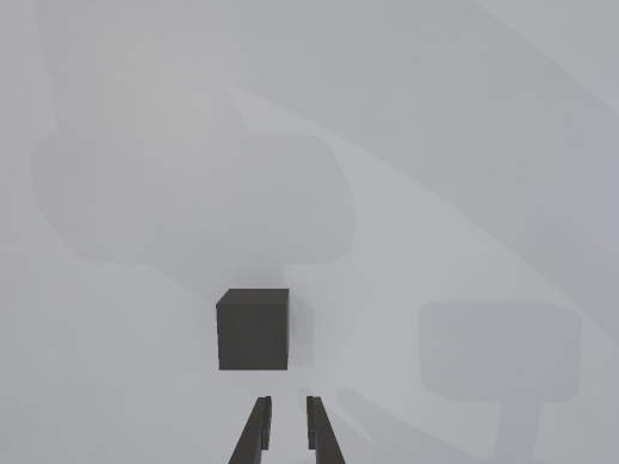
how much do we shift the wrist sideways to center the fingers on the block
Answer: Left 1.4 centimetres.
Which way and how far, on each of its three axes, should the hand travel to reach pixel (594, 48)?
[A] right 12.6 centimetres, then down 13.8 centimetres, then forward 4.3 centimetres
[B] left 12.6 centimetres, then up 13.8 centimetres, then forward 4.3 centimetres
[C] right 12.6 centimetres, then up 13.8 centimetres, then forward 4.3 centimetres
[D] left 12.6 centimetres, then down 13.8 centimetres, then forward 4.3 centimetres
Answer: C
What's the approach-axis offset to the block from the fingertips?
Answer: 1.0 centimetres.
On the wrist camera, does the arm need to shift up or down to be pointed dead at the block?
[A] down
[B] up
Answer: B
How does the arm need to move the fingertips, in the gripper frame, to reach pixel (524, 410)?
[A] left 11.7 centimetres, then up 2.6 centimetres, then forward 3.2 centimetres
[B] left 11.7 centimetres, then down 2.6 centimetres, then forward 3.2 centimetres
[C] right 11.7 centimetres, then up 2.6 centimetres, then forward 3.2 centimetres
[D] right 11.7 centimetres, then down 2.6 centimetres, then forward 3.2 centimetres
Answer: D
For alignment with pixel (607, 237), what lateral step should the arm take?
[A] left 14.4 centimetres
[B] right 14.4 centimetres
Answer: B
